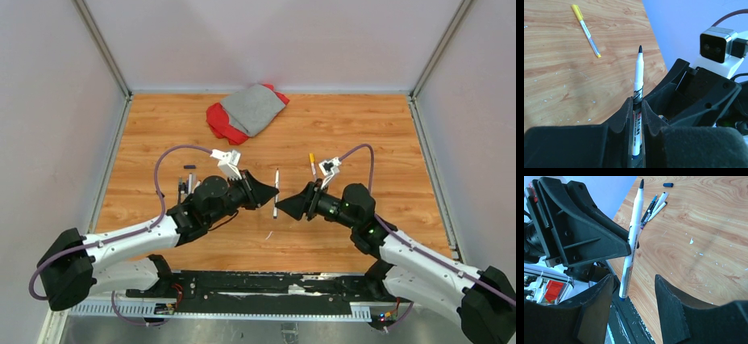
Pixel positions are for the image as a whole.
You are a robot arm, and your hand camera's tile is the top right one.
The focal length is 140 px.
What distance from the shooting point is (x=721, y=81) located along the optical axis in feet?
0.55

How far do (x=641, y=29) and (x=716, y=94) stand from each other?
1.622 feet

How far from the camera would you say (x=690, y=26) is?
2.035ft

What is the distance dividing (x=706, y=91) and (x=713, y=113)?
0.096 ft

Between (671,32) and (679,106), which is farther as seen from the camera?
(671,32)

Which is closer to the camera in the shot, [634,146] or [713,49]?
[634,146]

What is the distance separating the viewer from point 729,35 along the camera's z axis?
0.17 meters

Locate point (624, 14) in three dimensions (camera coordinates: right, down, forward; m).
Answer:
(-0.052, -0.267, 0.510)

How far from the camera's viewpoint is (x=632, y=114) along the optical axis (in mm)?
125

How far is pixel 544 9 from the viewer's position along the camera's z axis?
28.5cm

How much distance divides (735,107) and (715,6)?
51.1 centimetres

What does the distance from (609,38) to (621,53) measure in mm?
60

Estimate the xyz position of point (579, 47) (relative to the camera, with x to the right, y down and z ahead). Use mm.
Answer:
(-141, -91, 329)

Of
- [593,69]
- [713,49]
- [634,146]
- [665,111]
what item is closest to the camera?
[634,146]

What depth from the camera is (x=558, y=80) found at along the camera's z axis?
0.27 metres

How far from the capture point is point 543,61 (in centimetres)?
26.1

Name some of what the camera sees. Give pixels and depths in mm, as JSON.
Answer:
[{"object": "yellow pen", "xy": [586, 29], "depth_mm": 346}]

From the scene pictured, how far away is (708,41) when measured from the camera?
7.45 inches
